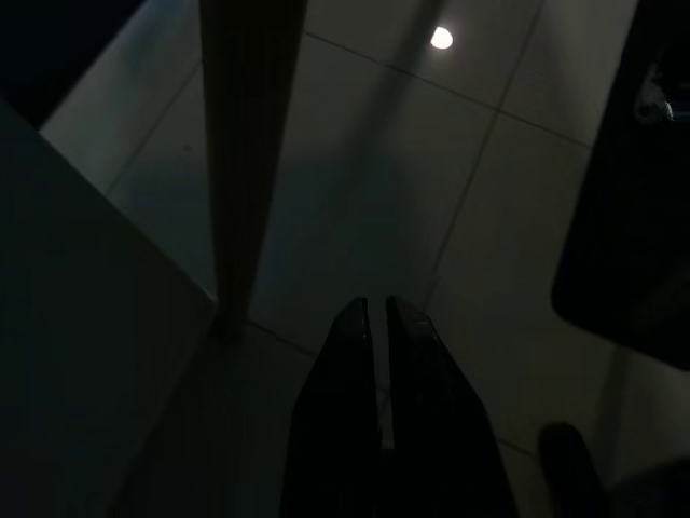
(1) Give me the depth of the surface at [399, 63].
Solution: The depth of the surface at [399, 63] is 0.887 m.
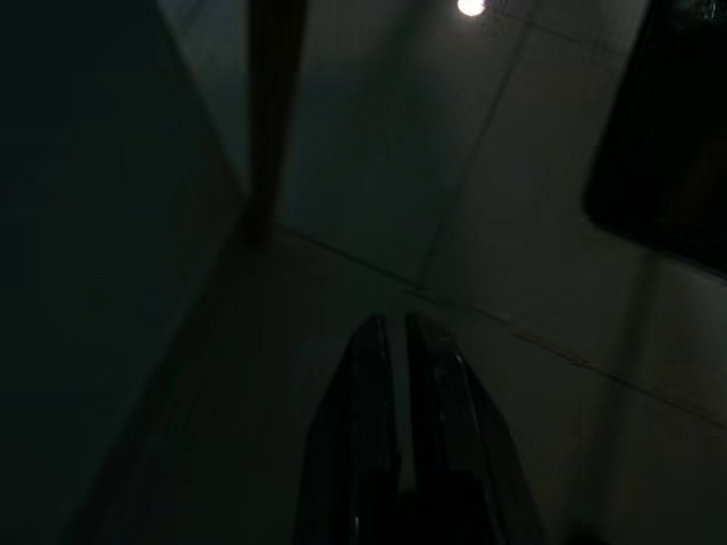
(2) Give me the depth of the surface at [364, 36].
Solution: The depth of the surface at [364, 36] is 0.883 m.
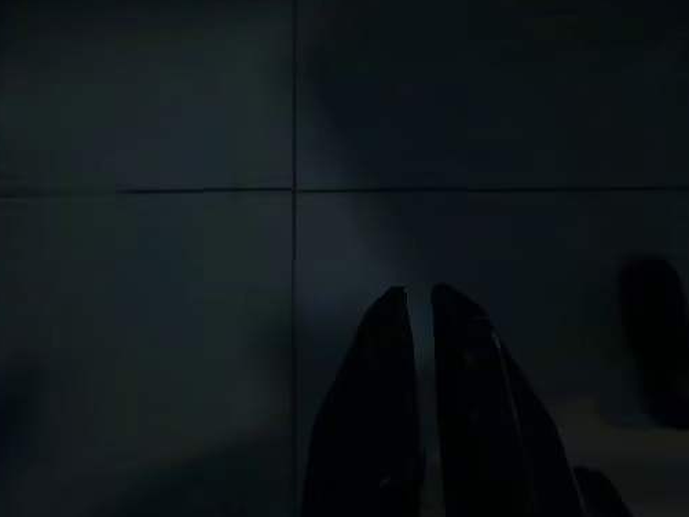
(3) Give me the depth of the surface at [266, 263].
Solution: The depth of the surface at [266, 263] is 0.675 m.
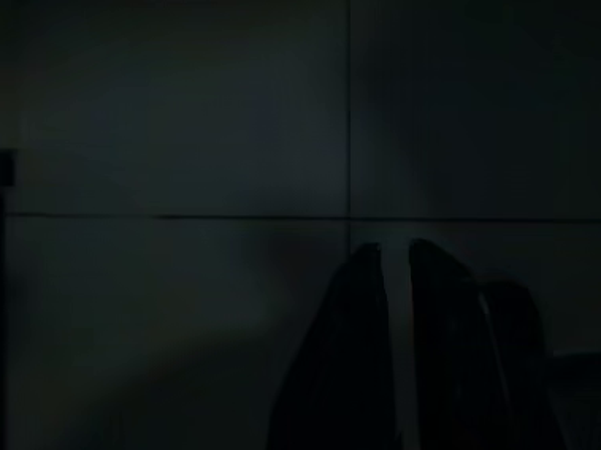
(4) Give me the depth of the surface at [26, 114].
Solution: The depth of the surface at [26, 114] is 0.765 m.
